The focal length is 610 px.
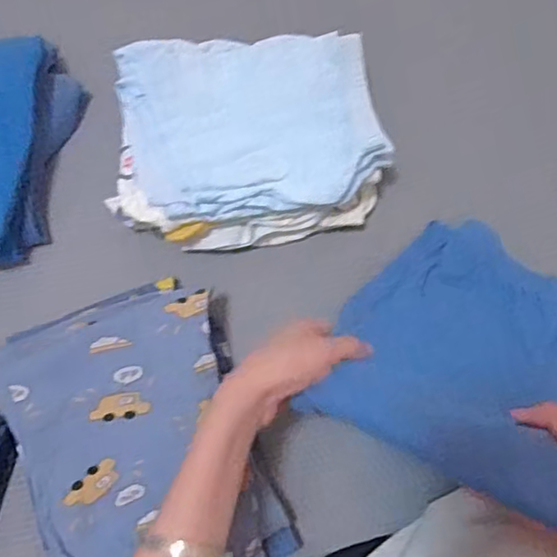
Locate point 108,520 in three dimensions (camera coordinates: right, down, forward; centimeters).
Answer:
(-13.1, 18.5, 46.5)

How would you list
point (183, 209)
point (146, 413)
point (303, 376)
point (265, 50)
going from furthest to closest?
point (265, 50) > point (183, 209) > point (146, 413) > point (303, 376)

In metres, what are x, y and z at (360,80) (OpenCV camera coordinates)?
(0.077, -0.189, 0.585)

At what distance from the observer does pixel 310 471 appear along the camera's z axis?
0.55 metres

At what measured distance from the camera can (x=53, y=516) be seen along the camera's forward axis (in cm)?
46.1

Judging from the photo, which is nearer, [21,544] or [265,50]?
[21,544]

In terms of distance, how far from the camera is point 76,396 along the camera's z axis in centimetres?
49.6

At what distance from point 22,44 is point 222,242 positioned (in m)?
0.28

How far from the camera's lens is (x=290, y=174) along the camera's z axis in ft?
1.86

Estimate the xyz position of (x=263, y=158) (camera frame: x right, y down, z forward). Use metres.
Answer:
(-0.015, -0.113, 0.579)

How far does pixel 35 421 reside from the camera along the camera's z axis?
18.88 inches

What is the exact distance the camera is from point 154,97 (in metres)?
0.58

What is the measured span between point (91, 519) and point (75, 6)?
2.232ft

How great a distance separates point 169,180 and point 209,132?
6.4 cm

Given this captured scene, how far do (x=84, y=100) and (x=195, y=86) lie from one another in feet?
0.44

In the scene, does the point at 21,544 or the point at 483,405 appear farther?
the point at 21,544

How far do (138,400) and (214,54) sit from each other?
348mm

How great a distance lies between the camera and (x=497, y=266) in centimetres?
55.1

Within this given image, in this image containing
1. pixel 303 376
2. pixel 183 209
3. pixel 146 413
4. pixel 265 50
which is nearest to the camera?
pixel 303 376

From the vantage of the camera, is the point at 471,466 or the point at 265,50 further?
the point at 265,50

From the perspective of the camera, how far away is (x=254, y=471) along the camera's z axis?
0.49m

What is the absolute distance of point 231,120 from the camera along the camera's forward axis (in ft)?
1.94

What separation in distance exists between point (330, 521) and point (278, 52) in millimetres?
445
